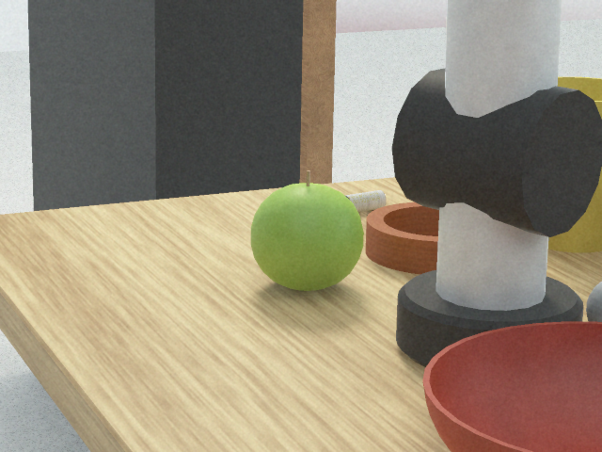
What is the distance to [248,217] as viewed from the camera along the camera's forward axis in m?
1.214

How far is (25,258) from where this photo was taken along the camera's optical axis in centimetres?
110.6

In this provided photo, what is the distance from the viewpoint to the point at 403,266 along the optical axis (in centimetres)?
109.2

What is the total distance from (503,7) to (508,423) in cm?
22.2

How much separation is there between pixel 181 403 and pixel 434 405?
18.1 centimetres

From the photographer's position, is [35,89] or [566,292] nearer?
[566,292]

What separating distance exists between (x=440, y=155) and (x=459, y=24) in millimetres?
73

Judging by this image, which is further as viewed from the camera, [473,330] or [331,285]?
[331,285]

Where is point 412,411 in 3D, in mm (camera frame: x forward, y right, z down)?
(863, 59, 98)

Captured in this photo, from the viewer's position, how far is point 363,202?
122.5 centimetres

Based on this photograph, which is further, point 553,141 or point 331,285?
point 331,285

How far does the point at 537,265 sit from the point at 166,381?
21.9 cm

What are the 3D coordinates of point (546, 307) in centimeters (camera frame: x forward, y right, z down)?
(92.2, 13.9, 4.6)

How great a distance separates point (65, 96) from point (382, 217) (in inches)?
51.12

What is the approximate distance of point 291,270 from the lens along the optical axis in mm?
1022

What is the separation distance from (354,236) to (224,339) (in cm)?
12.0

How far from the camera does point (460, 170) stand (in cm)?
89.1

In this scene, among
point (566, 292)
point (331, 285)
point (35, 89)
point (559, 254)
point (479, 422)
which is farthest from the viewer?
point (35, 89)

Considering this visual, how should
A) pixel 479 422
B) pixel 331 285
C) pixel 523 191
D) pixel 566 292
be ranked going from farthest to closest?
1. pixel 331 285
2. pixel 566 292
3. pixel 523 191
4. pixel 479 422

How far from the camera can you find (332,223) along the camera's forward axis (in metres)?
1.019

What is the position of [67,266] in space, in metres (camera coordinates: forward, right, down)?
(1.090, -0.157, 0.028)

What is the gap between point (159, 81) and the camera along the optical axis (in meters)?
1.970

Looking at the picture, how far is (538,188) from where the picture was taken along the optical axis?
0.878 meters
